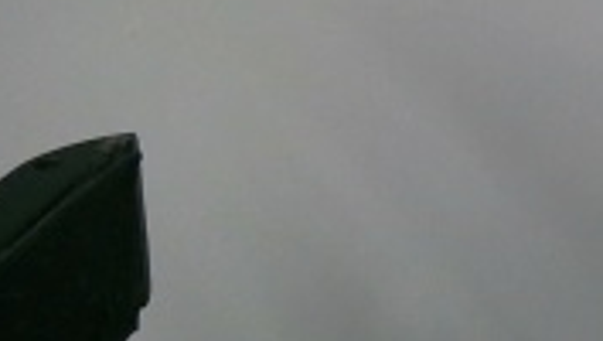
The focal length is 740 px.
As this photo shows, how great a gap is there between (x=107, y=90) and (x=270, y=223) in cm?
6.4

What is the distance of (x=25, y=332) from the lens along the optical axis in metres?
0.072

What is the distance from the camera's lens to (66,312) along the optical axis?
7.8 cm

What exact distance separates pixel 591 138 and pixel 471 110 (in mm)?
30

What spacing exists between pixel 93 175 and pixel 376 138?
106 mm

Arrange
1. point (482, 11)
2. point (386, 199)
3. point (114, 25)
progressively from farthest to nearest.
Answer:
point (114, 25) > point (482, 11) > point (386, 199)

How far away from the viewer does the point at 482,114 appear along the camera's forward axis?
179 millimetres

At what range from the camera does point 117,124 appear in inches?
7.92

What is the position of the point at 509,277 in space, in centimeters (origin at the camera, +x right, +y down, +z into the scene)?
(4.5, 2.3, 15.7)

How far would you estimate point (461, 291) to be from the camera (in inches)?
6.20

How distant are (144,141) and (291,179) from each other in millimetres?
41

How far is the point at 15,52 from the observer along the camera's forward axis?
22.2 cm

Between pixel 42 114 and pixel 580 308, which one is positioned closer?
pixel 580 308

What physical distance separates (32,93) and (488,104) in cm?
12.2

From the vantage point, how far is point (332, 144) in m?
0.184

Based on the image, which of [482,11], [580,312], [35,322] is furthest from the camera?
[482,11]

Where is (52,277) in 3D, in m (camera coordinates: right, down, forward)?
(-0.023, 0.010, 0.076)

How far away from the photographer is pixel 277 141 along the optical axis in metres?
0.188

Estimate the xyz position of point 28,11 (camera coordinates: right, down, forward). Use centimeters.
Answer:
(-7.8, -4.7, 23.0)

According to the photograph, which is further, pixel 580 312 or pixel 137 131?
pixel 137 131

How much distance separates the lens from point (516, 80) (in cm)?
18.2

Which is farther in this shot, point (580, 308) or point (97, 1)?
point (97, 1)
